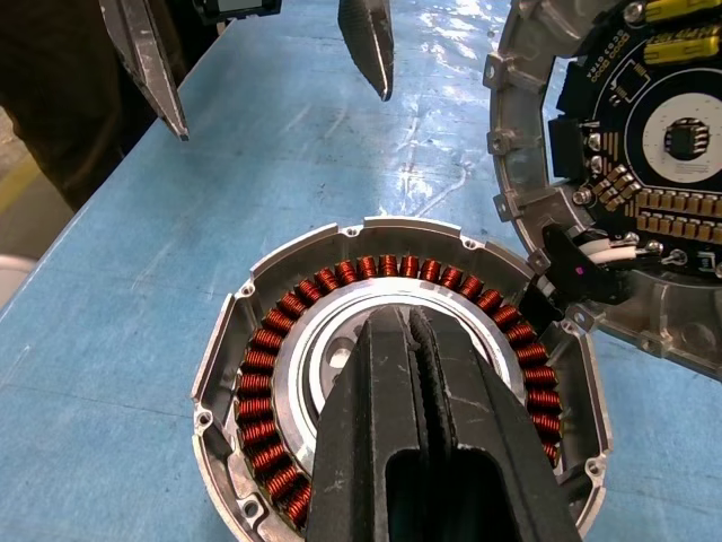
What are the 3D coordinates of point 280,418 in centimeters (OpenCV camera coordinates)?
(-1.7, 3.3, 10.1)

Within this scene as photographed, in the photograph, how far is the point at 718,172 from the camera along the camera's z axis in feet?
0.254

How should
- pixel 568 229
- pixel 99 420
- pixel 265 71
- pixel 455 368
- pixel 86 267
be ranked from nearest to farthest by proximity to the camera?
1. pixel 455 368
2. pixel 568 229
3. pixel 99 420
4. pixel 86 267
5. pixel 265 71

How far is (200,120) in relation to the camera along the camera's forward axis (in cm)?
23.3

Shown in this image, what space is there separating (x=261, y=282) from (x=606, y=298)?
84 millimetres

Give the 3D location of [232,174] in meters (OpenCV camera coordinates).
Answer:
(-0.056, -0.046, 0.205)

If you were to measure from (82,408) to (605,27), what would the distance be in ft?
0.554

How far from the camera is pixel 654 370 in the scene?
0.139 m

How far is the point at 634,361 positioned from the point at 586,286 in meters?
0.058

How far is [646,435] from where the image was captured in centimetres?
12.8

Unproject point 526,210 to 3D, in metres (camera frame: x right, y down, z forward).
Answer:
(0.045, -0.016, 0.115)

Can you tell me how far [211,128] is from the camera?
229 mm

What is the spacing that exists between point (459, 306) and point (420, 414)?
0.191ft

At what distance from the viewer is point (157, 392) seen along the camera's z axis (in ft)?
0.459

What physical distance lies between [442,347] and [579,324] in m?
0.053

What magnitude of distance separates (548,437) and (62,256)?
17.9cm

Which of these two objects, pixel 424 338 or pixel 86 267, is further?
pixel 86 267

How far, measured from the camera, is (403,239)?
0.429ft

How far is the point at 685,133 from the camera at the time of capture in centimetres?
7.9

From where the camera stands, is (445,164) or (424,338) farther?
(445,164)

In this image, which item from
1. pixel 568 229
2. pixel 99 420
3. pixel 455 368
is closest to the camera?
pixel 455 368

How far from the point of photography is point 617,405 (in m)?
0.133

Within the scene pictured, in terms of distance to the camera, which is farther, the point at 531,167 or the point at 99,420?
the point at 99,420
